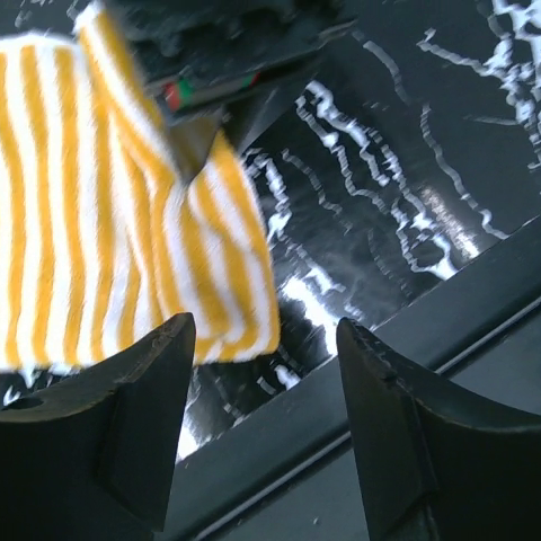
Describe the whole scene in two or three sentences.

A yellow and white striped cloth lies on a shiny black surface with pale, marble-like veins. A dark device with small red and green parts reaches in from the top and touches or overlaps the cloth. Two dark gripper fingers show at the bottom, and a dark edge runs diagonally across the lower right.

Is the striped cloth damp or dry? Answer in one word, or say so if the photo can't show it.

Unknown

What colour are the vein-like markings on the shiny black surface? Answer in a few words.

White or pale grey

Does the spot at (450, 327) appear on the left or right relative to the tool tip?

right

